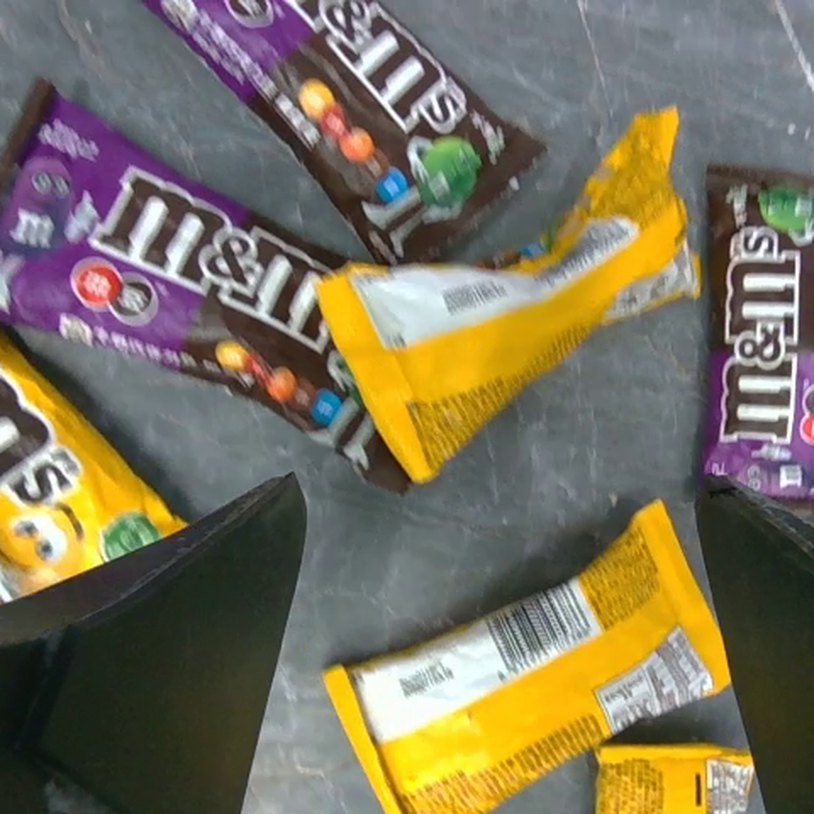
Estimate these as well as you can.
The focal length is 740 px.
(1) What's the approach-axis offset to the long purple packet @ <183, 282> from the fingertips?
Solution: 2.6 inches
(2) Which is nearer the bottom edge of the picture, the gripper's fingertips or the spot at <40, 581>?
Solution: The spot at <40, 581>
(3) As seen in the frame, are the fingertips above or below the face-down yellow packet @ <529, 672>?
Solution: Above
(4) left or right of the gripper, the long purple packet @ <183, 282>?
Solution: Left
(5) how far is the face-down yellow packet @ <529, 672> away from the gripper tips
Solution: 3.7 inches
